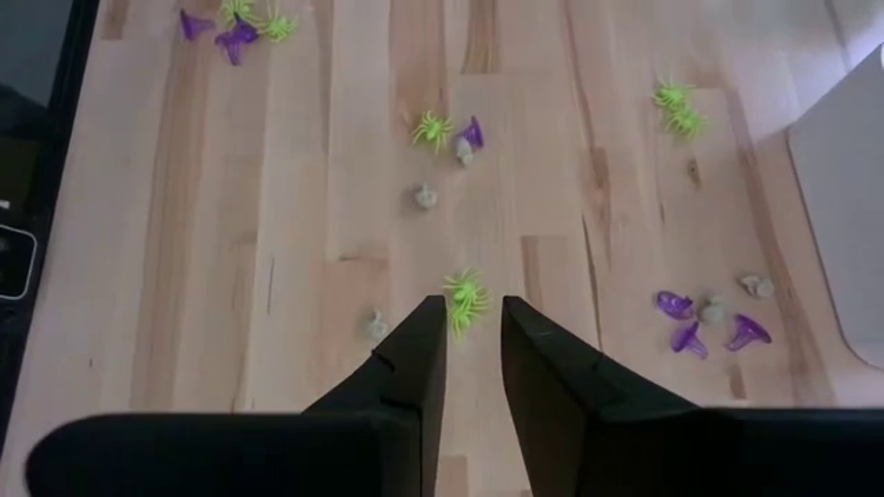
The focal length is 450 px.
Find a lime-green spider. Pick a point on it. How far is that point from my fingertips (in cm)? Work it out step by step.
Where the fingertips would meet: pixel (482, 321), depth ~ 10.9 cm
Lime-green spider: pixel (471, 298), depth ~ 28.5 cm
Ahead = object depth - fingertip depth = 28.5 - 10.9 = 17.6 cm
Right of the fingertips ~ 1.0 cm
Down from the fingertips ~ 1.6 cm
Straight-line distance = sqrt(ahead**2 + right**2 + down**2) = sqrt(17.6**2 + 1.0**2 + 1.6**2) = 17.7 cm
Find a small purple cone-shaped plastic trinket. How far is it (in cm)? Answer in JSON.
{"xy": [195, 25], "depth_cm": 34.7}
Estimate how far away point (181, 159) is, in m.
0.316
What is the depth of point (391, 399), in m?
0.061
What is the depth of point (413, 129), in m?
0.323
